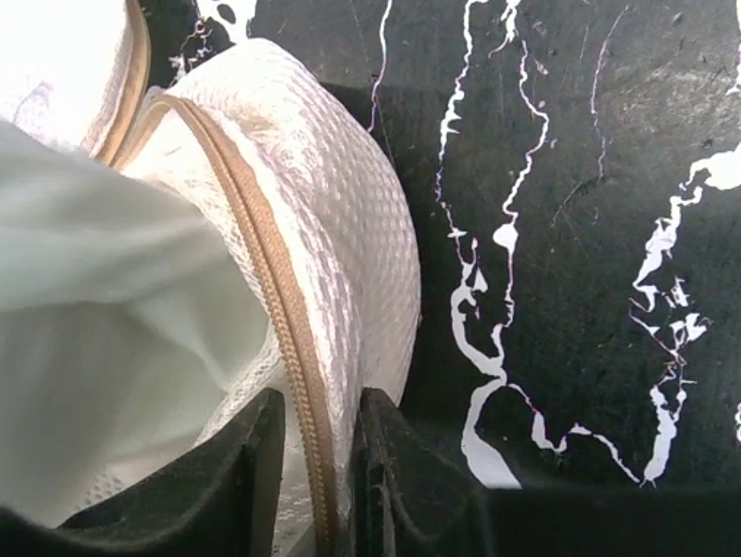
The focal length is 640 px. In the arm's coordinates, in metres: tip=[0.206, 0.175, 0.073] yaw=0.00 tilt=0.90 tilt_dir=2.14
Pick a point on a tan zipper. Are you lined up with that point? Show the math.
Tan zipper: at (233, 173)
Spot straight below the gripper: (428, 356)
Gap right in the picture ≈ -0.007 m
Gap up in the picture ≈ 0.051 m
Picture right, in the arm's axes = (cos(yaw), sin(yaw)) = (cos(0.00), sin(0.00)) = (1.000, 0.000)
Picture up, in the arm's axes = (-sin(yaw), cos(yaw)) = (0.000, 1.000)
Move = gap right * picture right + gap up * picture up = -0.007 * (1.000, 0.000) + 0.051 * (0.000, 1.000) = (-0.007, 0.051) m
Goal = tip + move = (0.206, 0.175) + (-0.007, 0.051) = (0.199, 0.226) m
Distance to move = sqrt((-0.007)^2 + 0.051^2) = 0.051 m
Lined up (within 0.02 m)? 0.051 >= 0.02, so no
